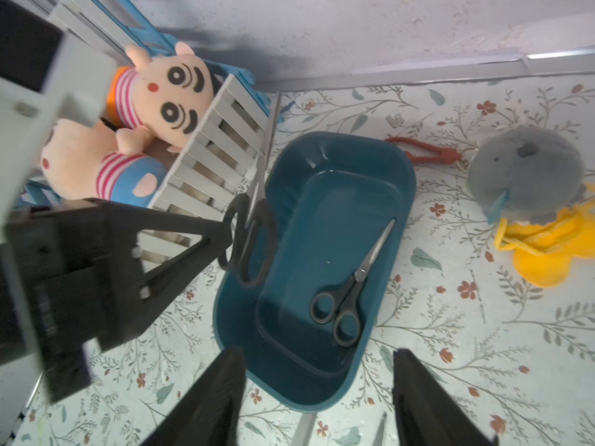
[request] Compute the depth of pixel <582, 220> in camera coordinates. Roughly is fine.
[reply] 21 cm
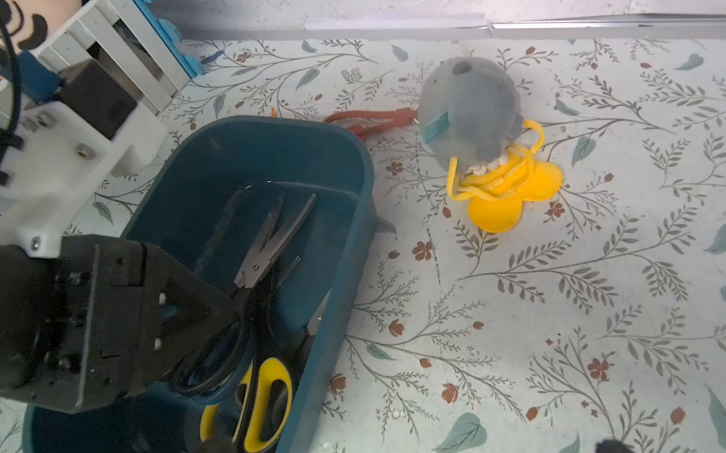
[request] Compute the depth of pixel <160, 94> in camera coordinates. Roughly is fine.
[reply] 45 cm
